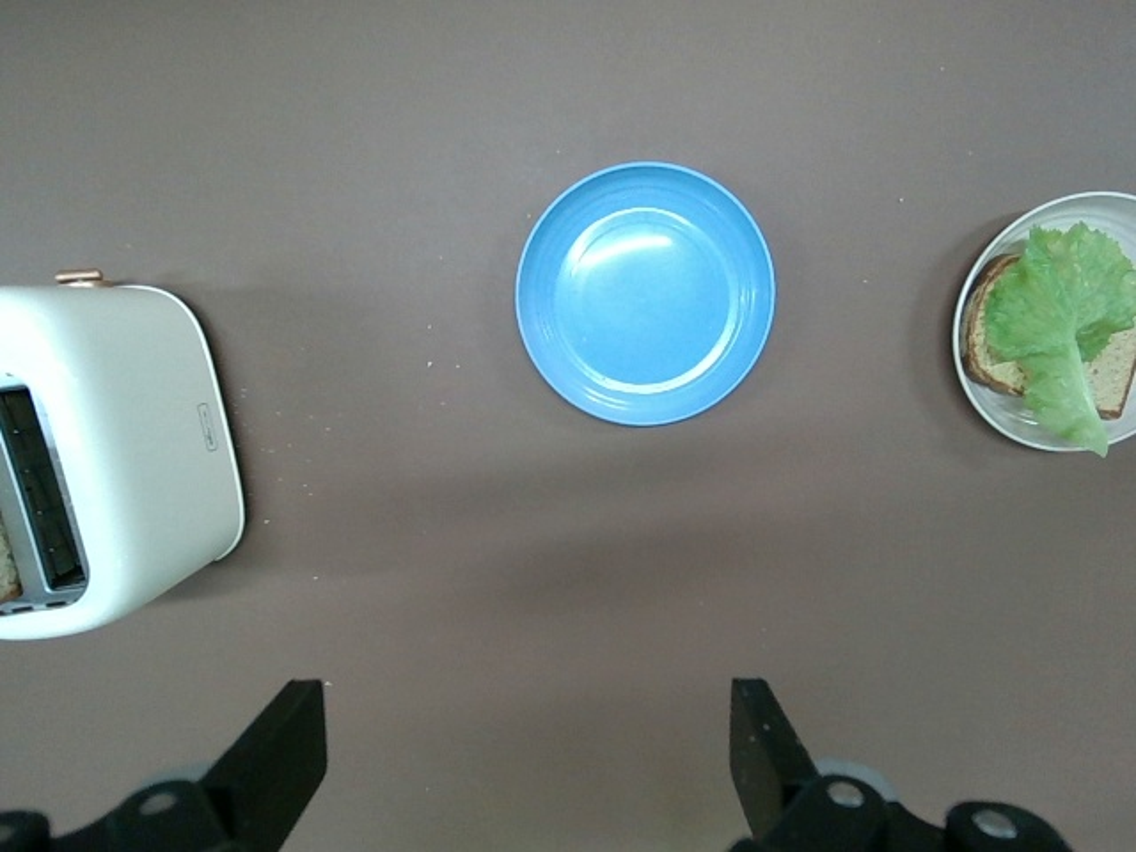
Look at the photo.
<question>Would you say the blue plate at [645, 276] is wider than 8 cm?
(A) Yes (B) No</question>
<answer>A</answer>
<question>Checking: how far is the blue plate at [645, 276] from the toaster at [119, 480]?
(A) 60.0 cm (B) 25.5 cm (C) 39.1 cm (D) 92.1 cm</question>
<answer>C</answer>
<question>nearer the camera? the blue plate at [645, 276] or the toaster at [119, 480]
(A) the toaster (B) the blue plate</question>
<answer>A</answer>
